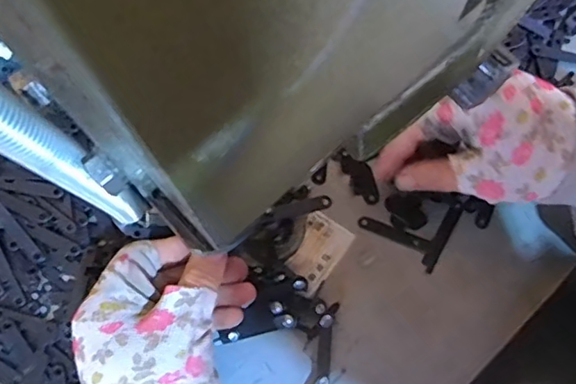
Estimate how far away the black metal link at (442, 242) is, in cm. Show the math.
Edges: (460, 204), (425, 272)
Actual size ≈ 5.1 cm
Size in the image = √((460 − 425)² + (272 − 204)²) = 76 px
Focal length ≈ 560 px
Depth = focal length × actual size ÷ size in the image = 560 × 5.1 ÷ 76 = 37.6 cm
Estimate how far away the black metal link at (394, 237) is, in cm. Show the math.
Edges: (358, 220), (428, 248)
Actual size ≈ 5.0 cm
Size in the image = √((428 − 358)² + (248 − 220)²) = 75 px
Depth = focal length × actual size ÷ size in the image = 560 × 5.0 ÷ 75 = 37.3 cm
